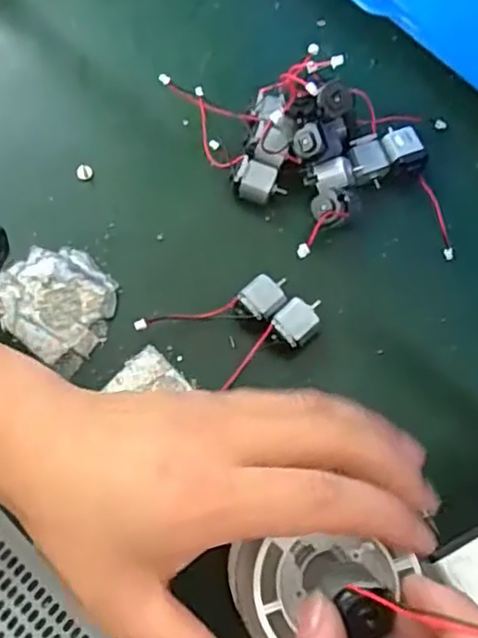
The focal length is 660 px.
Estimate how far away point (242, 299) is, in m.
0.309
